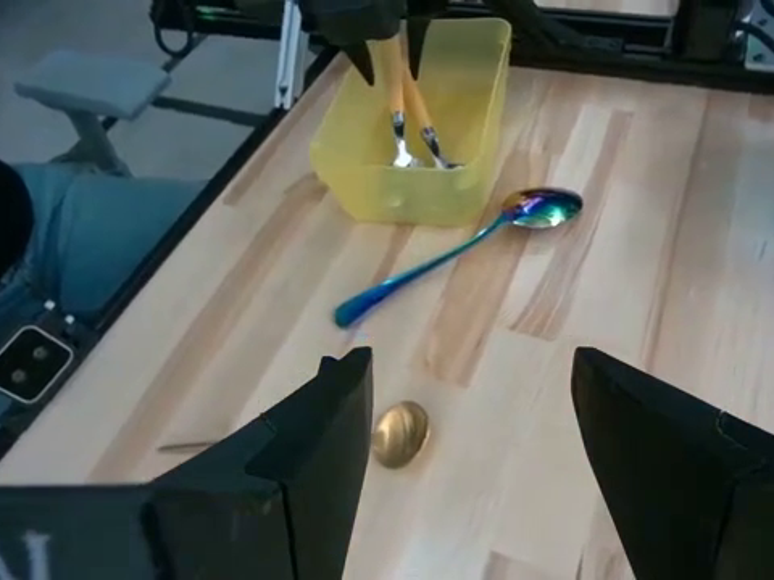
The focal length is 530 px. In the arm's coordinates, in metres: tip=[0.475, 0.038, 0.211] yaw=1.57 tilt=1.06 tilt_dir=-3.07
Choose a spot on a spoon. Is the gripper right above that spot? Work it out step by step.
Spoon: at (540, 208)
Spot straight below the gripper: (511, 578)
Gap right in the image ≈ 0.044 m
Gap up in the image ≈ 0.236 m
Image right, in the arm's axes = (cos(yaw), sin(yaw)) = (cos(1.57), sin(1.57)) = (0.001, 1.000)
Image up, in the arm's axes = (-sin(yaw), cos(yaw)) = (-1.000, 0.001)
Move = gap right × image right + gap up × image up = 0.044 × (0.001, 1.000) + 0.236 × (-1.000, 0.001) = (-0.236, 0.044) m
Goal = tip + move = (0.475, 0.038) + (-0.236, 0.044) = (0.239, 0.082) m
Length of the move = √((-0.236)² + 0.044²) = 0.240 m
Lined up (within 0.02 m)? 0.240 ≥ 0.02, so no
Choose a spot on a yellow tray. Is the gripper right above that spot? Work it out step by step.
Yellow tray: at (429, 195)
Spot straight below the gripper: (511, 578)
Gap right in the image ≈ -0.036 m
Gap up in the image ≈ 0.238 m
Image right, in the arm's axes = (cos(yaw), sin(yaw)) = (cos(1.57), sin(1.57)) = (0.001, 1.000)
Image up, in the arm's axes = (-sin(yaw), cos(yaw)) = (-1.000, 0.001)
Move = gap right × image right + gap up × image up = -0.036 × (0.001, 1.000) + 0.238 × (-1.000, 0.001) = (-0.238, -0.036) m
Goal = tip + move = (0.475, 0.038) + (-0.238, -0.036) = (0.237, 0.002) m
Length of the move = √((-0.238)² + (-0.036)²) = 0.241 m
Lined up (within 0.02 m)? 0.241 ≥ 0.02, so no
